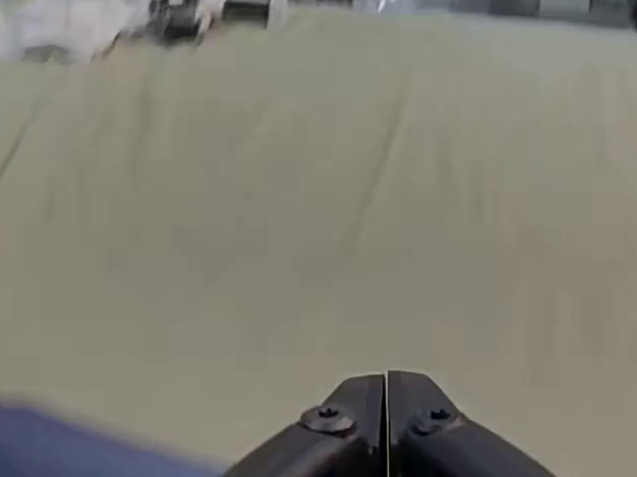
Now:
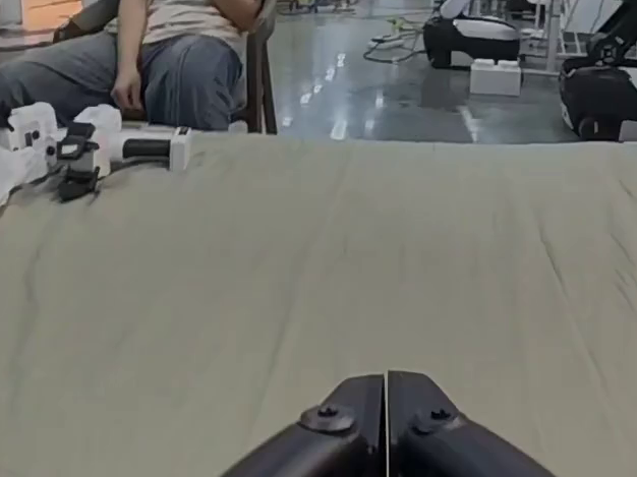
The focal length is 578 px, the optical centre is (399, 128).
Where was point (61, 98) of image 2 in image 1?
out of view
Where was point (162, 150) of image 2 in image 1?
[260, 10]
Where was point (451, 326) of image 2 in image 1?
[544, 146]
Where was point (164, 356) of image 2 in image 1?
[280, 152]
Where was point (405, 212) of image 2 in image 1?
[495, 66]
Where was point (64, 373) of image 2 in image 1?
[184, 163]
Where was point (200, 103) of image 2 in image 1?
out of view
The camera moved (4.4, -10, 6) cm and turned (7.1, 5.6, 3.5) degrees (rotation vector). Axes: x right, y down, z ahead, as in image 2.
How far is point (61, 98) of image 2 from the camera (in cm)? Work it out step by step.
Match in image 1: out of view, so can't triangulate
Depth by eye ≈ 119.9 cm
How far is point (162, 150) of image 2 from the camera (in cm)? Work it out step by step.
Match in image 1: (260, 10)
Lens distortion: too large to triangulate
Depth by eye ≈ 89.7 cm
